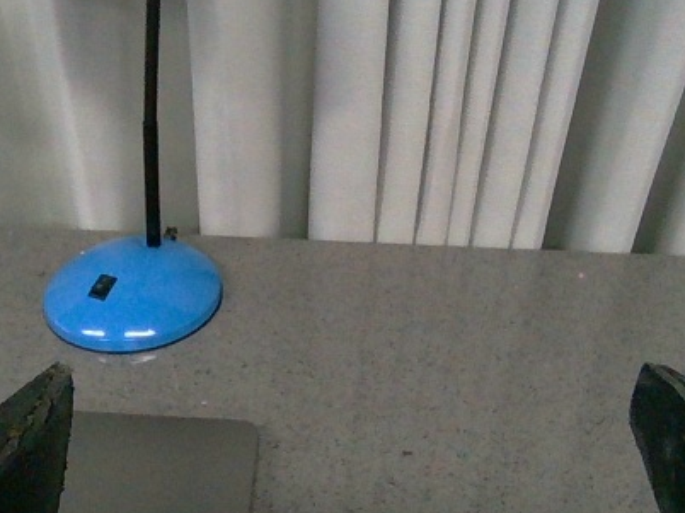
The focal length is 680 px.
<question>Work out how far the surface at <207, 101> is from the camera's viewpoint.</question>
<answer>About 55.5 cm.</answer>
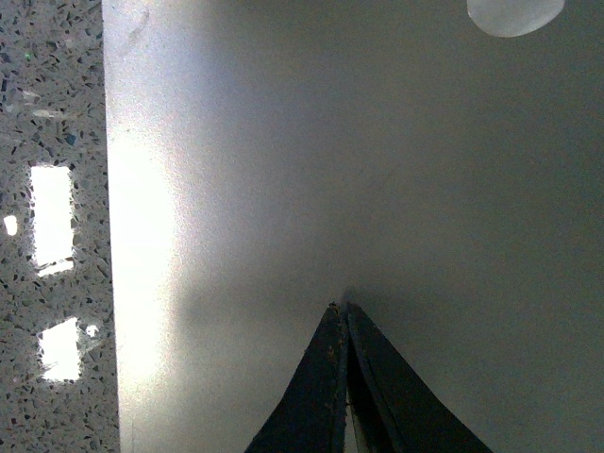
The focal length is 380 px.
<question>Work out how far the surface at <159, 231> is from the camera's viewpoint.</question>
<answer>About 10.1 cm.</answer>
